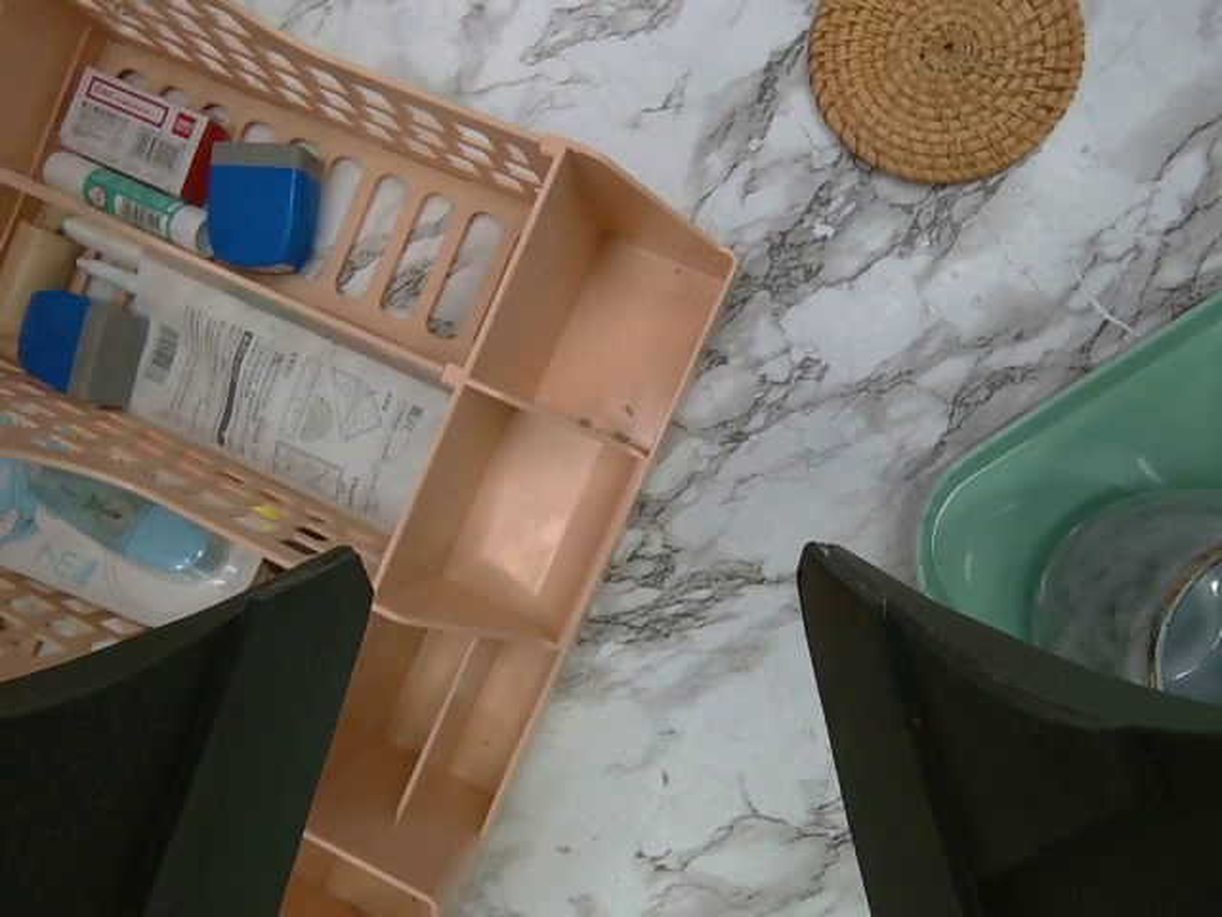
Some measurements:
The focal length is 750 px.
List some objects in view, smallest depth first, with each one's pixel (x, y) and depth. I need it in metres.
green plastic tray: [1150, 417]; 0.292 m
round woven coaster: [921, 90]; 0.304 m
light blue bottle: [126, 524]; 0.316 m
white plastic packet: [352, 432]; 0.321 m
red and white box: [125, 128]; 0.334 m

